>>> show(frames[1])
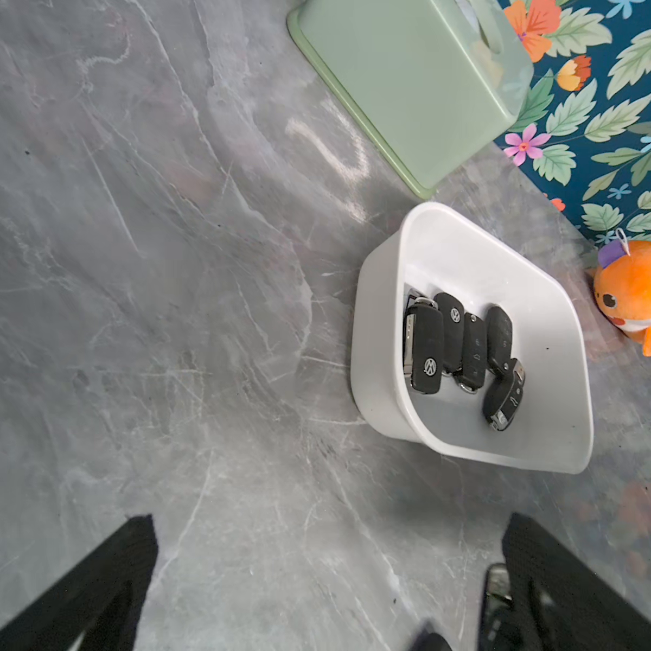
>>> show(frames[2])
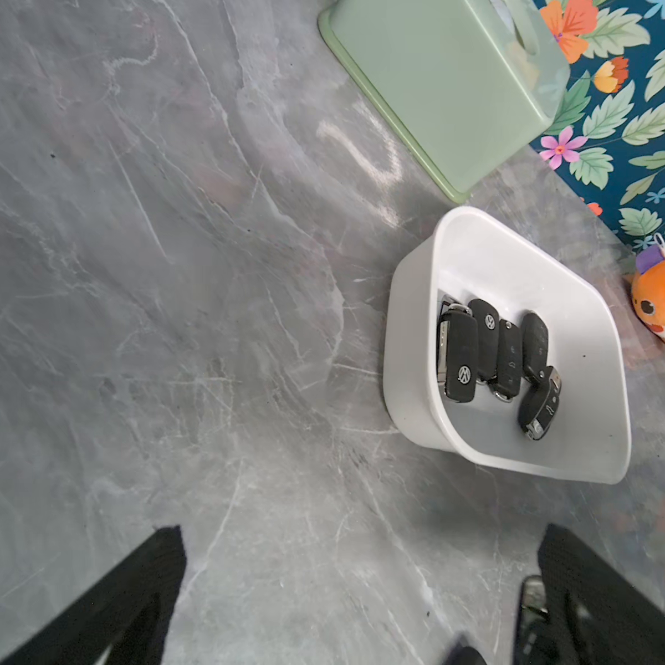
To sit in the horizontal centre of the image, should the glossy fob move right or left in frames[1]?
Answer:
left
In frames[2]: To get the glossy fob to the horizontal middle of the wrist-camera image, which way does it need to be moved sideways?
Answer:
left
